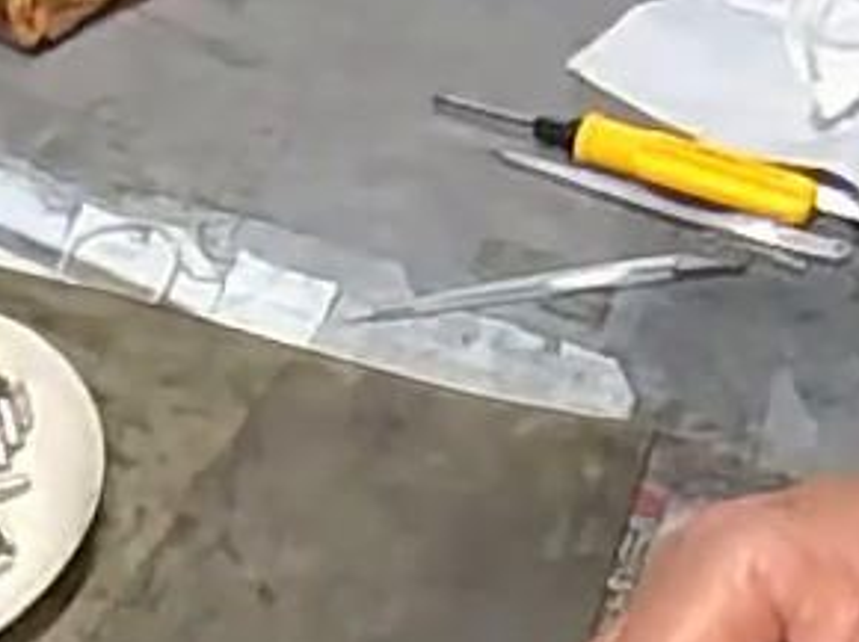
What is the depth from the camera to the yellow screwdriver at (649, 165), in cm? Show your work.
Opposite edges: (439, 94), (815, 208)
Actual span parallel to the image plane: about 11.7 cm
Apparent span = sqrt((815 - 439)^2 + (208 - 94)^2) = 393 px
Focal length: about 1780 px
Depth = focal length * actual span / apparent span = 1780 * 11.7 / 393 = 53.0 cm
